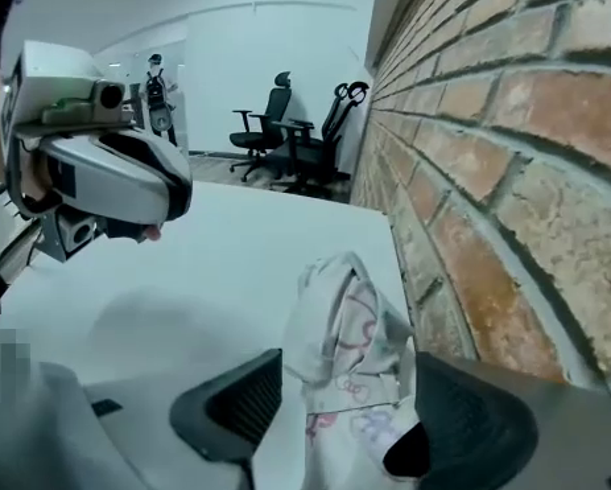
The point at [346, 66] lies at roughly 1814mm from the camera.
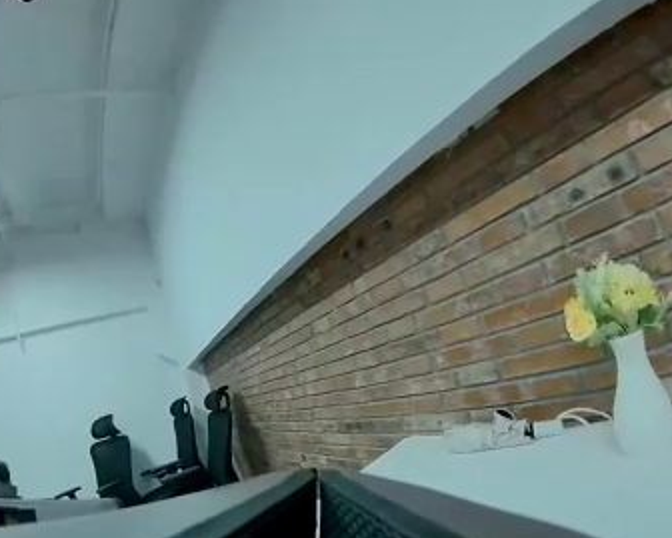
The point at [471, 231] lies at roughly 675mm from the camera.
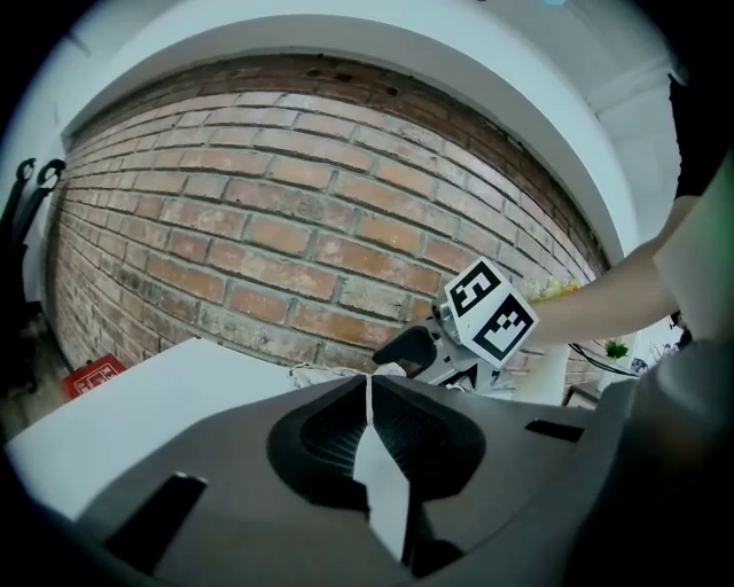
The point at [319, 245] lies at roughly 266mm from the camera.
